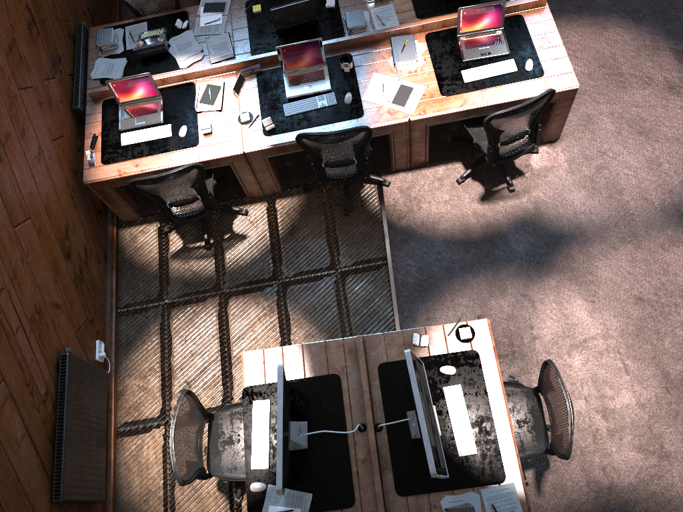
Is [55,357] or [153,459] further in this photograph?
[153,459]

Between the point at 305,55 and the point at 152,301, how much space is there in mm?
2507

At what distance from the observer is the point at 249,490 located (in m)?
3.79

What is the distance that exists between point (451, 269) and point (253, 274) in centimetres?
172

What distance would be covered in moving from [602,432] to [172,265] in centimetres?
379

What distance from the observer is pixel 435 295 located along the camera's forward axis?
16.2 feet

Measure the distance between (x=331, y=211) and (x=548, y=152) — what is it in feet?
6.66

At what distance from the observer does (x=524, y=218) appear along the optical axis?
510 centimetres

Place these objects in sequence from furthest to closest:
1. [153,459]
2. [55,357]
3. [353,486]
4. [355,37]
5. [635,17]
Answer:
1. [635,17]
2. [355,37]
3. [153,459]
4. [55,357]
5. [353,486]

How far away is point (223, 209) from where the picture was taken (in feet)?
17.7

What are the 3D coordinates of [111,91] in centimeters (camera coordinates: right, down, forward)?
(-196, -140, 502)

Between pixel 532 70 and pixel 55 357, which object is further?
pixel 532 70

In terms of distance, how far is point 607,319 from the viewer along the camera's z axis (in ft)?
15.3

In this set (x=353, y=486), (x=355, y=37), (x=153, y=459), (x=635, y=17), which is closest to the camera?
(x=353, y=486)

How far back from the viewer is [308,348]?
13.5ft

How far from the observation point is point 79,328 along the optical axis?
4.66 metres

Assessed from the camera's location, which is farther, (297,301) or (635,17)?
(635,17)

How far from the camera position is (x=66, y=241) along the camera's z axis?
4.68m

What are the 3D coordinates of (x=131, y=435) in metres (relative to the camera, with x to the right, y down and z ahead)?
(-1.70, 1.45, 4.78)

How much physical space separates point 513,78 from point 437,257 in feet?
5.20

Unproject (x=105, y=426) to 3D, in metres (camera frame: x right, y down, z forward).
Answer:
(-1.83, 1.32, 4.59)

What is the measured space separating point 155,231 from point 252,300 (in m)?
1.20

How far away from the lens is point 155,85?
16.5ft
